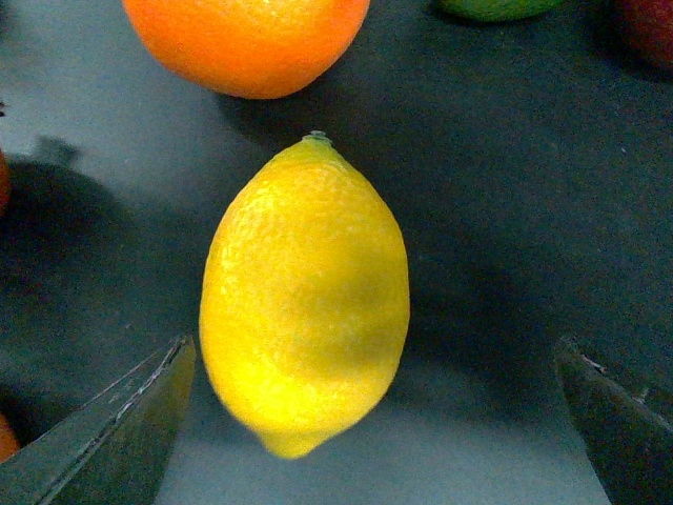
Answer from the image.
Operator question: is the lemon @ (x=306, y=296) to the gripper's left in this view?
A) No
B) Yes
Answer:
B
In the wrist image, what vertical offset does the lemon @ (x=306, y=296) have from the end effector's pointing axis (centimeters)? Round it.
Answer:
Up by 1 cm
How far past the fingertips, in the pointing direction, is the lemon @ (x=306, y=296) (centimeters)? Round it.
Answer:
1 cm
